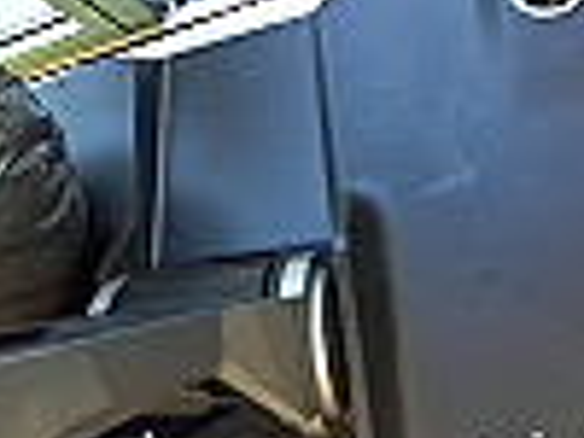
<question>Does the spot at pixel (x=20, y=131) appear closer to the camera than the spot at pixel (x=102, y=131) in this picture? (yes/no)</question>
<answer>yes</answer>
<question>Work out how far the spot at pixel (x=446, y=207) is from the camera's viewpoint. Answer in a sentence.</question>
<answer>From the viewpoint of this photo, the spot at pixel (x=446, y=207) is 407 mm away.</answer>
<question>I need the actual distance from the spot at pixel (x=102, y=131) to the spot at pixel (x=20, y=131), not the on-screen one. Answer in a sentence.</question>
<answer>The distance from the spot at pixel (x=102, y=131) to the spot at pixel (x=20, y=131) is 178 mm.</answer>
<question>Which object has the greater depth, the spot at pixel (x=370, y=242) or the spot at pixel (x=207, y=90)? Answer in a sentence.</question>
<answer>Of the spot at pixel (x=370, y=242) and the spot at pixel (x=207, y=90), the more remote from the camera is the spot at pixel (x=207, y=90).</answer>
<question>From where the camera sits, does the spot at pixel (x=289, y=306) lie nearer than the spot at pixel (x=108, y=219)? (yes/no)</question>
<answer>yes</answer>
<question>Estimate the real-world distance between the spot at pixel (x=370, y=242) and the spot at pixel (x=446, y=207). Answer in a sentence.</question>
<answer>The Euclidean distance from the spot at pixel (x=370, y=242) to the spot at pixel (x=446, y=207) measures 61 mm.</answer>
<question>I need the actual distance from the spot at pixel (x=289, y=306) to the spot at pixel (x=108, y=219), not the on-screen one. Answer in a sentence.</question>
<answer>The spot at pixel (x=289, y=306) and the spot at pixel (x=108, y=219) sit about 245 mm from each other.</answer>
